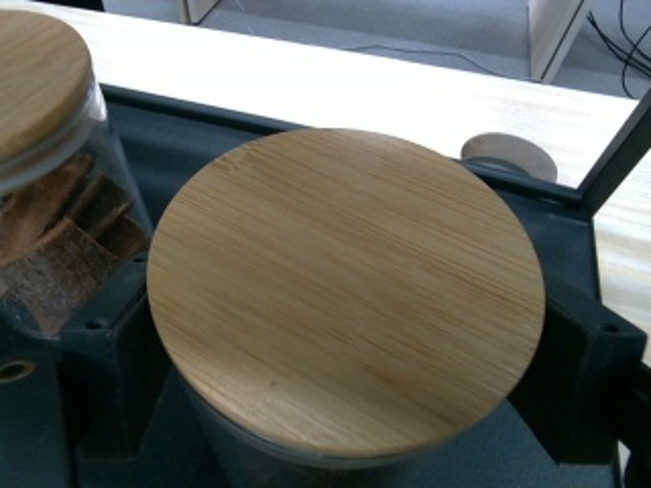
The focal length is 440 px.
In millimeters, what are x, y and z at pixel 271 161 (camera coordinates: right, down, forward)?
(-10, -15, 78)

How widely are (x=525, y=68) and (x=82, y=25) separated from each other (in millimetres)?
1563

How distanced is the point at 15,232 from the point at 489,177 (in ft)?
0.625

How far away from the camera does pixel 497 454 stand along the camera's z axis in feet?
0.472

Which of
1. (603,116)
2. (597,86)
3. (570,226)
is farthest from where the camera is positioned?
(597,86)

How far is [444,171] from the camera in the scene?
7.9 cm

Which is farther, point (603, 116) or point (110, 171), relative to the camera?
point (603, 116)

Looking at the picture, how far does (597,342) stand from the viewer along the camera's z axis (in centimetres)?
6.8

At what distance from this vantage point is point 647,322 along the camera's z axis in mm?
192

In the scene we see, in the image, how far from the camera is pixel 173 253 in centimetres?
6.5

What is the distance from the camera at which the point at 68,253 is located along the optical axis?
123mm

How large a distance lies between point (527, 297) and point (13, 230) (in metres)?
0.118

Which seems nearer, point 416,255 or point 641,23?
point 416,255

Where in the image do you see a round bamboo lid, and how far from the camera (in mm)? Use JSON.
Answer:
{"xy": [346, 291], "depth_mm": 63}

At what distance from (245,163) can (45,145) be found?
0.185 feet

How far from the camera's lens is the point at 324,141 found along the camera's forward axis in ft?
0.268

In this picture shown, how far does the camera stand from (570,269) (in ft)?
0.623

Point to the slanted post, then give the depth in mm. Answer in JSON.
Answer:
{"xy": [647, 96], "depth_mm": 174}

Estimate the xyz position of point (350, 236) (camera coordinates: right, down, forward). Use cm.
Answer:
(0.4, -0.1, 6.9)
